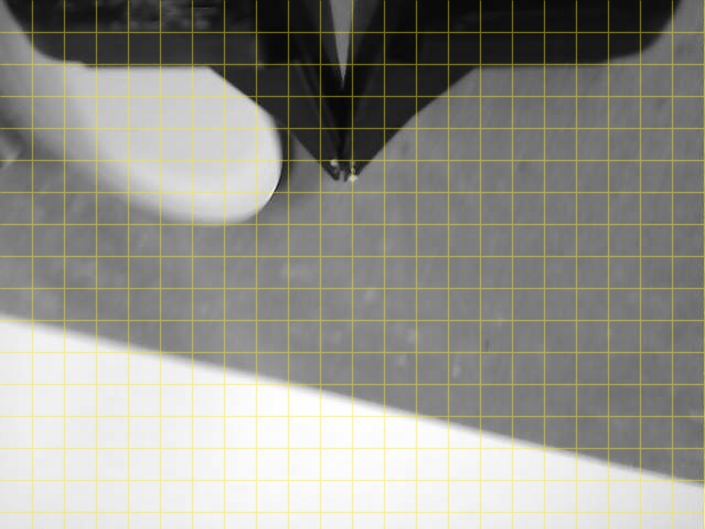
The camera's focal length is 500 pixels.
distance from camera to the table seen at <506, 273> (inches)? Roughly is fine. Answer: 16 inches.
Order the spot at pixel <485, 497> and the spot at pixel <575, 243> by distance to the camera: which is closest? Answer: The spot at pixel <575, 243>.
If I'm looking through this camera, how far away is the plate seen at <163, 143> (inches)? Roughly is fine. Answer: 15 inches.
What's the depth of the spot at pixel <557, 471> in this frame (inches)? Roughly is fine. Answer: 27 inches.
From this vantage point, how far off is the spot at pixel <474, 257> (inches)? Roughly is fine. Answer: 15 inches.
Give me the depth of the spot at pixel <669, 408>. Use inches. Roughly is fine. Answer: 20 inches.
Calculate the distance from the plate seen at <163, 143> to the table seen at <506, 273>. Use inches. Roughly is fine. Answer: 11 inches.
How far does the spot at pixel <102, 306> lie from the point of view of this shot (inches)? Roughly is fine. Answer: 30 inches.
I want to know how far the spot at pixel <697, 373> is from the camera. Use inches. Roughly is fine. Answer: 17 inches.
